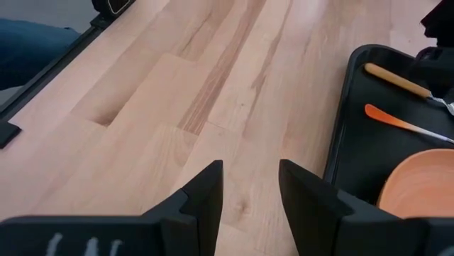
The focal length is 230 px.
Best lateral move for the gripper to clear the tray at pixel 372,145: left.
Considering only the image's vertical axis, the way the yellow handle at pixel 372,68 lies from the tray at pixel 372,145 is up.
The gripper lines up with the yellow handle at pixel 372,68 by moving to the right.
